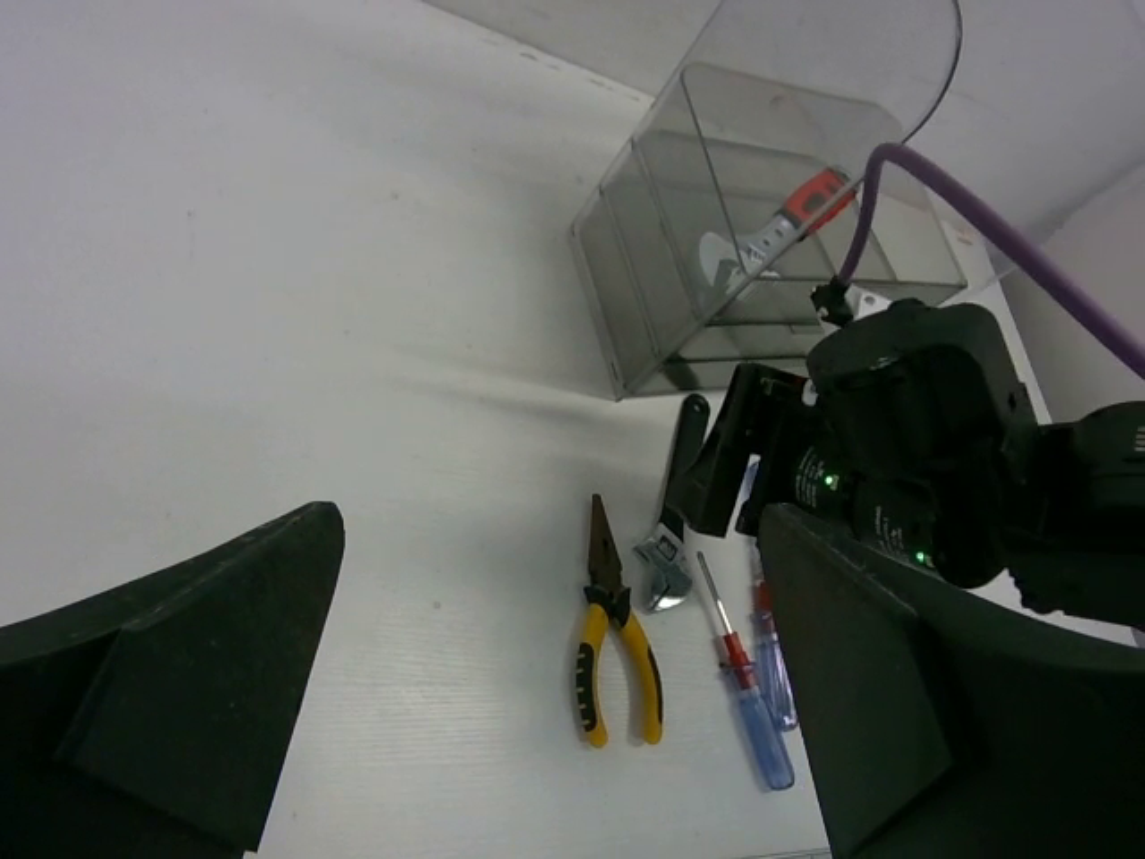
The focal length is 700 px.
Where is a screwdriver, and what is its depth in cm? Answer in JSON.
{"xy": [770, 750], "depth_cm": 45.9}
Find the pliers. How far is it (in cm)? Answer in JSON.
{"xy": [610, 600], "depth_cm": 45.4}
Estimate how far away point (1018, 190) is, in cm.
89.1
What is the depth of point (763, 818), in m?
0.448
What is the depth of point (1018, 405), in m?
0.278
